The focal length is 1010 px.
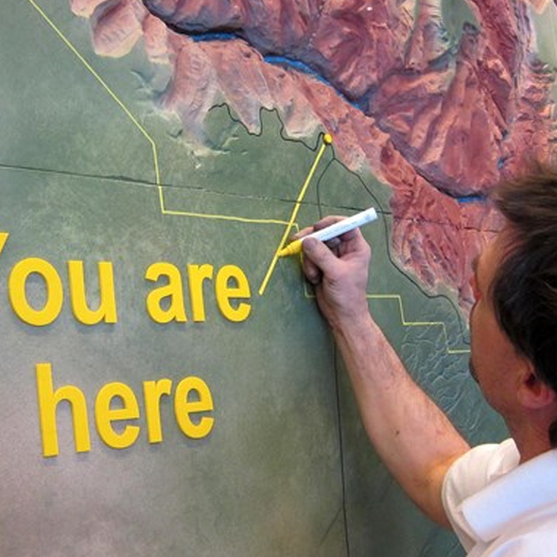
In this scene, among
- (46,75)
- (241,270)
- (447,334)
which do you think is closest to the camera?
(46,75)

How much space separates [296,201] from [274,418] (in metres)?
0.28

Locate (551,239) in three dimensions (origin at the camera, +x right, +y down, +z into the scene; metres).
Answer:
(0.28, -0.04, 1.02)

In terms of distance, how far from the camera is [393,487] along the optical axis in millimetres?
1398

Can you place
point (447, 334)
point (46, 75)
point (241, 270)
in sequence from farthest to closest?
point (447, 334)
point (241, 270)
point (46, 75)

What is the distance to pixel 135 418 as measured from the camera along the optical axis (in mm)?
1033

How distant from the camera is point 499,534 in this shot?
1.02m

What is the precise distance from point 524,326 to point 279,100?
46 cm

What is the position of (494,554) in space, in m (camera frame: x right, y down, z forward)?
(0.21, 0.26, 0.97)

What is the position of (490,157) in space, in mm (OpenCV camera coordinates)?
(372, -212, 1753)

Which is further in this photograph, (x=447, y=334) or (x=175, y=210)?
(x=447, y=334)

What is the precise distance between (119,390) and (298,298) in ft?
1.08

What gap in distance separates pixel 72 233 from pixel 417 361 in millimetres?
643

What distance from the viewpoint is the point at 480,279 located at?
3.68 ft

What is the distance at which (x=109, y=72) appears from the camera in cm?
107

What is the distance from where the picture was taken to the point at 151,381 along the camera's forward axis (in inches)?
41.5

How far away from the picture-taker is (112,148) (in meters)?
1.06

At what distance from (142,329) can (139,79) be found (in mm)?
272

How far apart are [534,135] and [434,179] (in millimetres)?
395

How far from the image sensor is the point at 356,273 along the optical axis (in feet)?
4.27

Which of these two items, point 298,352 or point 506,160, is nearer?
point 298,352

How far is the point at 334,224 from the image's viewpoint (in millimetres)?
1264

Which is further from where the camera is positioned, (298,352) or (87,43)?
(298,352)
